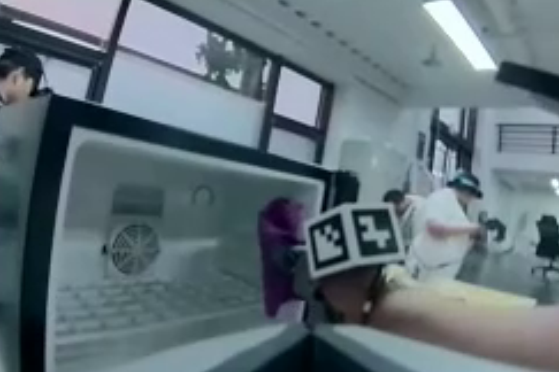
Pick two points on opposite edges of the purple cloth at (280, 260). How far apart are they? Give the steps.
Real size ≈ 14.4 cm
Edges: (280, 198), (280, 306)
Size in pixels = 306 - 198 = 108 px
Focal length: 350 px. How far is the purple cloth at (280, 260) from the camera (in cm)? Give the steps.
Depth = focal length · real size / size in pixels = 350 · 14.4 / 108 = 46.7 cm
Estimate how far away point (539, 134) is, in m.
3.75
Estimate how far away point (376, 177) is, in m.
3.41
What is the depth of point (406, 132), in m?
4.30
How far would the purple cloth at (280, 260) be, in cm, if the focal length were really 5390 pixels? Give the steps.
Depth = focal length · real size / size in pixels = 5390 · 14.4 / 108 = 718.7 cm
